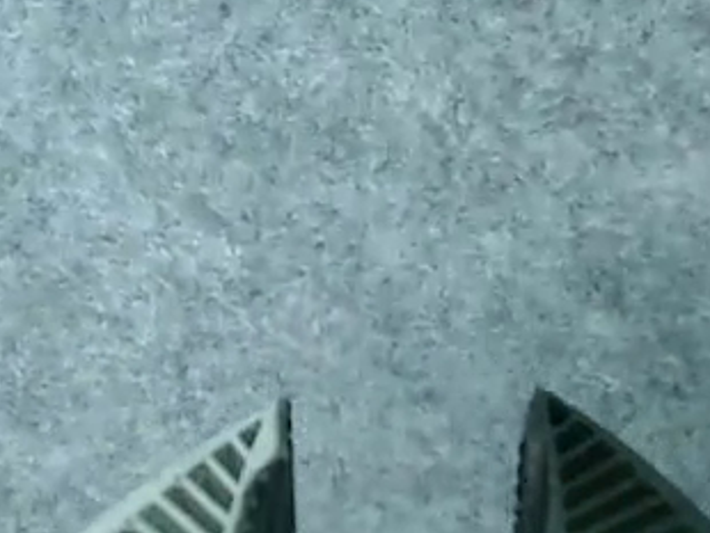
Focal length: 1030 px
Which object, the point at (62, 145) or the point at (573, 502), has more distance to the camera?
(A) the point at (62, 145)
(B) the point at (573, 502)
(A) the point at (62, 145)
Estimate how far from the lens the point at (511, 486) is.
(A) 8.8 centimetres
(B) 17.2 centimetres
(B) 17.2 centimetres
Could you check if the point at (644, 56) is closer to the camera than 32 centimetres?
(A) No
(B) Yes
(B) Yes
How far does the point at (424, 449) lie from the point of view of this shot?
(A) 101.9 centimetres
(B) 56.5 centimetres
(C) 17.4 centimetres
(D) 31.4 centimetres
(C) 17.4 centimetres
